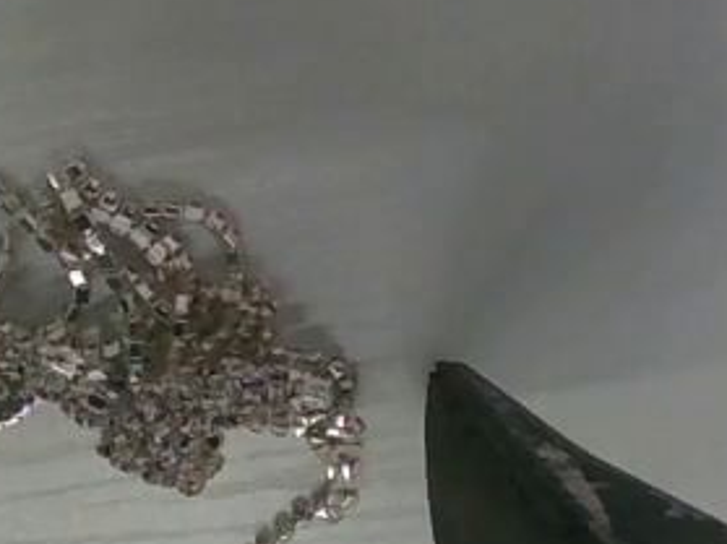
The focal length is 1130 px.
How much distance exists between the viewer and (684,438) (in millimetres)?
163

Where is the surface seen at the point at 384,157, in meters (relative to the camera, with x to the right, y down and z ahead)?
(0.002, -0.014, 0.135)

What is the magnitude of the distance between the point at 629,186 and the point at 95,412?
74 millimetres

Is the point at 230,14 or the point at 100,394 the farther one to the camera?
the point at 100,394

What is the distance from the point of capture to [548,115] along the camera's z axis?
0.442 feet

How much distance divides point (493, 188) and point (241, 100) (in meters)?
0.03

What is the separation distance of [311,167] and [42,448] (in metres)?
0.06

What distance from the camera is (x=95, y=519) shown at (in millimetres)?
159

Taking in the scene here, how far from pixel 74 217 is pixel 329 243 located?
0.03 meters

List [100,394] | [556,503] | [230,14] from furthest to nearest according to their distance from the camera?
1. [100,394]
2. [230,14]
3. [556,503]

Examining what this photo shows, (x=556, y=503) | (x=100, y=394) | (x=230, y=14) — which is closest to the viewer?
(x=556, y=503)

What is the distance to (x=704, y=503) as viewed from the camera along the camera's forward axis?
0.17 m

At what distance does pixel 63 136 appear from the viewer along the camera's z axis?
0.13 meters

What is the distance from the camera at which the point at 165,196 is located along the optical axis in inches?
5.28

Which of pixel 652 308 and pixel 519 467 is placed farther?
pixel 652 308

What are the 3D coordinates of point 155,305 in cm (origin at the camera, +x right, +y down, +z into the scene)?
(-2.7, 0.4, 14.1)

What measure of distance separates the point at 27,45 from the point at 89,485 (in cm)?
6.5

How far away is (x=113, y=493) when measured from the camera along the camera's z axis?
0.516 ft

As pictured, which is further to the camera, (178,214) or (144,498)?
(144,498)

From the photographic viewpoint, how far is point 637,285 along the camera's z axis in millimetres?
149

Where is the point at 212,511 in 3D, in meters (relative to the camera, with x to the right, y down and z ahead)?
(-0.022, 0.034, 0.161)

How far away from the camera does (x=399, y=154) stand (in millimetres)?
135
